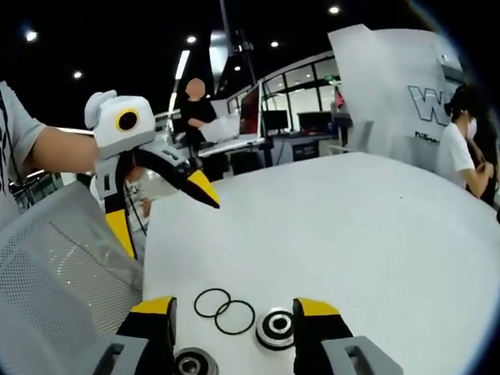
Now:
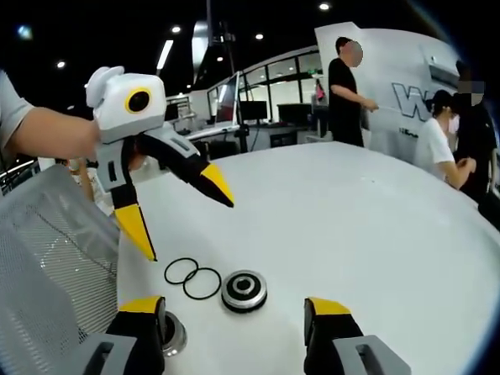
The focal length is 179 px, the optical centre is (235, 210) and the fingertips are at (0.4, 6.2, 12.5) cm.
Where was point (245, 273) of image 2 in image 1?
[282, 311]
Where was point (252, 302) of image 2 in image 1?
[287, 341]
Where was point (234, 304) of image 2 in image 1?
[269, 343]
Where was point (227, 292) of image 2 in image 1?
[262, 329]
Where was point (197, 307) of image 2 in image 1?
[229, 342]
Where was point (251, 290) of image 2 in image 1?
[288, 329]
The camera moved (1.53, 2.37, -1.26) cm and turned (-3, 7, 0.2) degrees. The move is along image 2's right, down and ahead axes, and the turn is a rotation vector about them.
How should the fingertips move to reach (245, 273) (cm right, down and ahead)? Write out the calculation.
Same point in image 1: (282, 311)
Lens distortion: too large to triangulate
Depth: about 15.7 cm
Right of the camera: about 0.9 cm
Down from the camera: about 5.8 cm
Offset = (right, down, depth) - fingertips = (0.9, 5.8, 15.7) - (0.4, 6.2, 12.5) = (0.5, -0.4, 3.2) cm
Between the fingers? no
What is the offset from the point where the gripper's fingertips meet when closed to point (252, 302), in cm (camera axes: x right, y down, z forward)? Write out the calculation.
Same point in image 1: (287, 341)
Lens distortion: too large to triangulate
Depth: about 13.7 cm
Right of the camera: about 1.4 cm
Down from the camera: about 7.8 cm
Offset = (right, down, depth) - fingertips = (1.4, 7.8, 13.7) - (0.4, 6.2, 12.5) = (1.0, 1.6, 1.2) cm
Between the fingers? maybe
